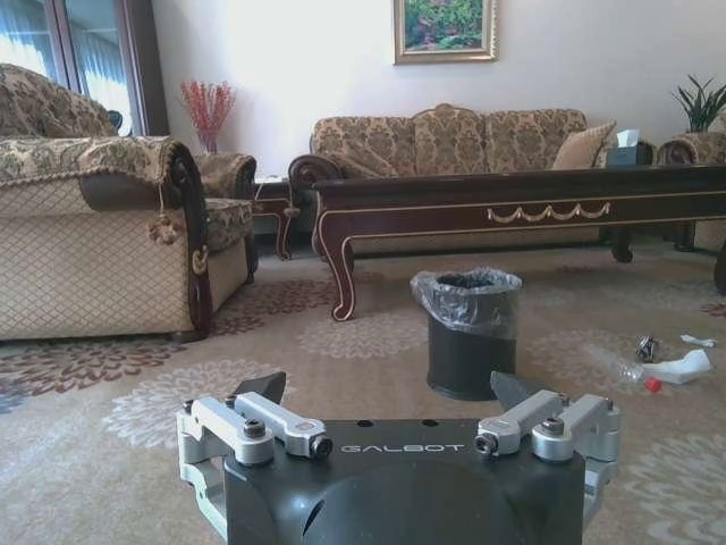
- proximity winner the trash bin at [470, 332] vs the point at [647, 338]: the trash bin at [470, 332]
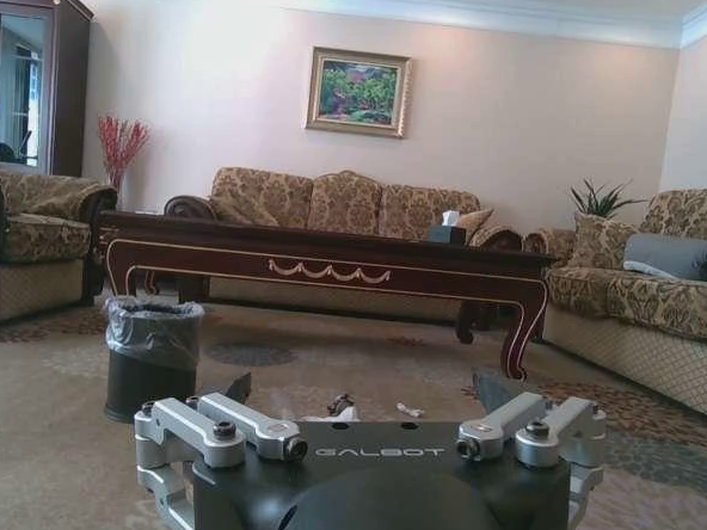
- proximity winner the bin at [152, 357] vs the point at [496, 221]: the bin at [152, 357]
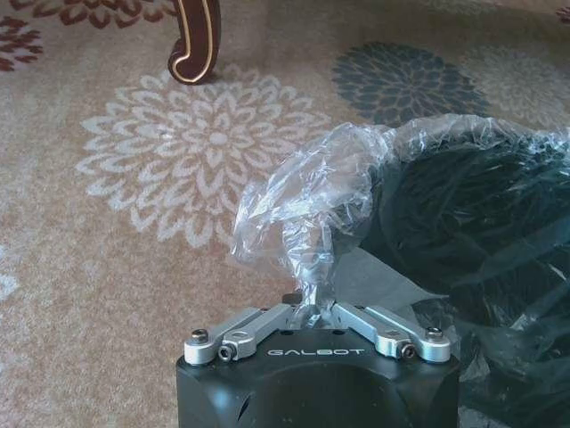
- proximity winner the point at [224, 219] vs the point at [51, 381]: the point at [51, 381]
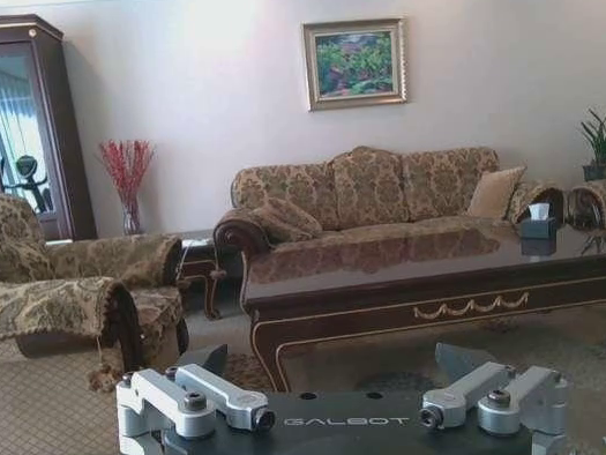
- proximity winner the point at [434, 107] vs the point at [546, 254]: the point at [546, 254]
